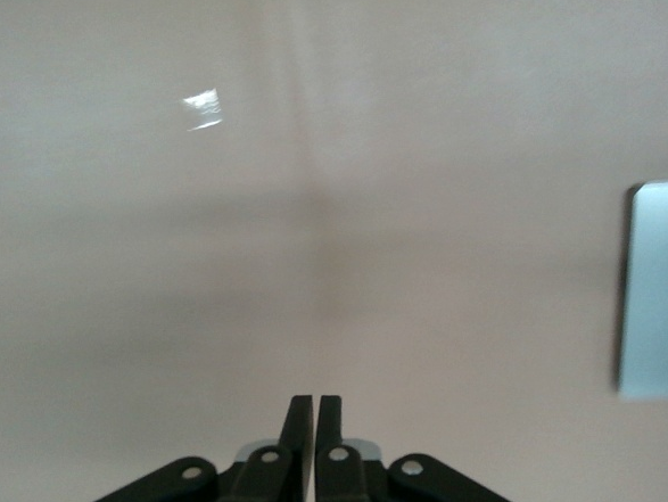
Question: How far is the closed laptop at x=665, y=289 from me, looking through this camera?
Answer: Around 39.6 centimetres

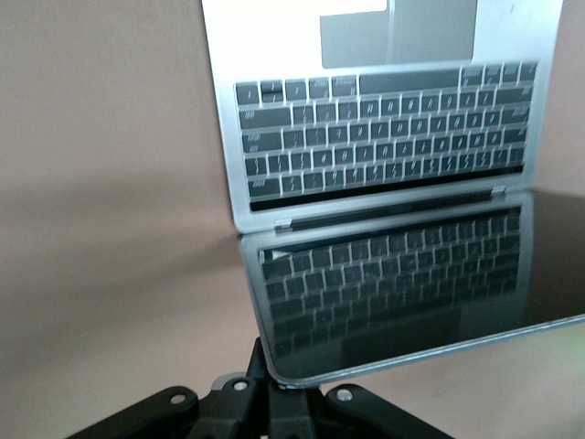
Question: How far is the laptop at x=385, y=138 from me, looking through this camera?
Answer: Around 30.9 centimetres

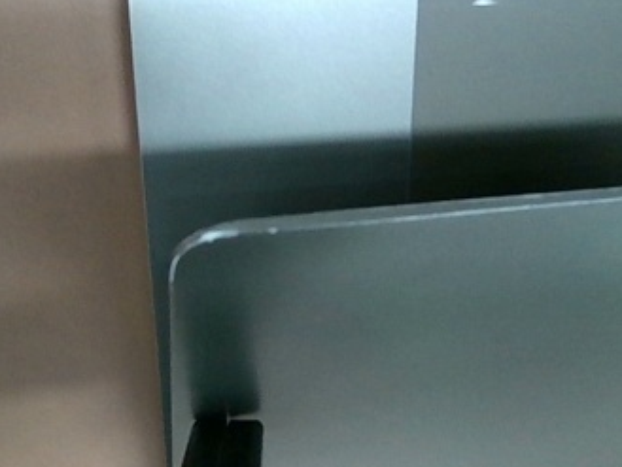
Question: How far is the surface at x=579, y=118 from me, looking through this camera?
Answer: Around 25.0 centimetres

